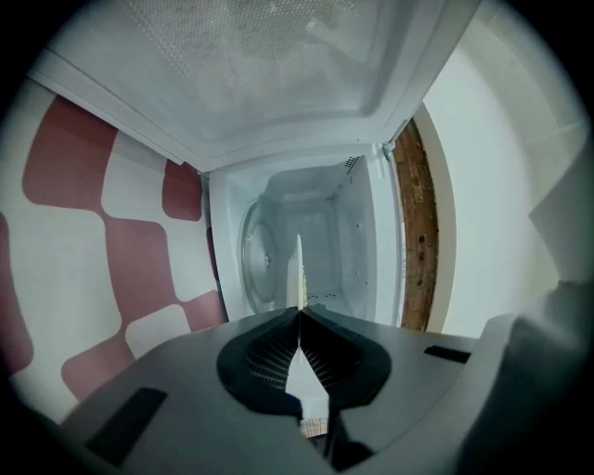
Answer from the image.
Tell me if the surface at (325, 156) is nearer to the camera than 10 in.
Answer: Yes
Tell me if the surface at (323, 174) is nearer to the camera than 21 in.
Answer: Yes
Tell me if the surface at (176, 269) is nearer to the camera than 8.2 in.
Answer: Yes
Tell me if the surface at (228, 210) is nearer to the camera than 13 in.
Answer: Yes
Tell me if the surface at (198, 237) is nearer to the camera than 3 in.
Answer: No
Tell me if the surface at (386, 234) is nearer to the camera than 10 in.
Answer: Yes
